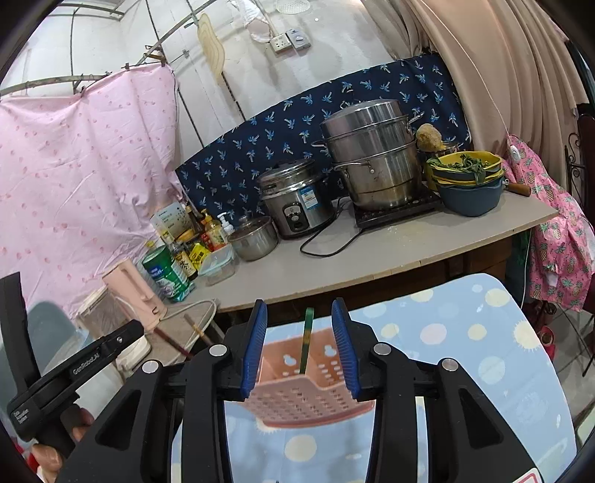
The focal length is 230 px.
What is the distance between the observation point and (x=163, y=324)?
0.630 meters

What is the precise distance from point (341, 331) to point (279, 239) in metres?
0.846

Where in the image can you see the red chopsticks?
(175, 340)

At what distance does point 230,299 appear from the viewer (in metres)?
0.666

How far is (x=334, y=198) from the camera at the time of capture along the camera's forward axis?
42.66 inches

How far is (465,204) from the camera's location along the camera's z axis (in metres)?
0.498

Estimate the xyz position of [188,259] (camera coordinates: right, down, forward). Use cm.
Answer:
(-48.8, 4.3, 93.9)

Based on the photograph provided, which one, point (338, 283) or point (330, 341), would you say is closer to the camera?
point (330, 341)

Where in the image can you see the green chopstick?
[307,340]

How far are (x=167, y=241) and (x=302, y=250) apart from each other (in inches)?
23.03

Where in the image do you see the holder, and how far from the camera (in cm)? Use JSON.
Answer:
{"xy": [305, 390], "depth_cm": 23.3}

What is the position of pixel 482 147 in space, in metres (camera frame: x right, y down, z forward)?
(0.753, -0.422, 0.651)

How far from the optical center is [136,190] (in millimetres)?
850

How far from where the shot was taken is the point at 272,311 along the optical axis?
2.025 ft

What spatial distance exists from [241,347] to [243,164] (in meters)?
1.078

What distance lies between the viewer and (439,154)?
63.7 cm

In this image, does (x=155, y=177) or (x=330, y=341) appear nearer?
(x=330, y=341)

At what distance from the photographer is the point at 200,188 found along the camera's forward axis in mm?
1139

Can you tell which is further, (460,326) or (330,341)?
(460,326)

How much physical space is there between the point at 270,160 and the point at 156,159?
1.902 feet
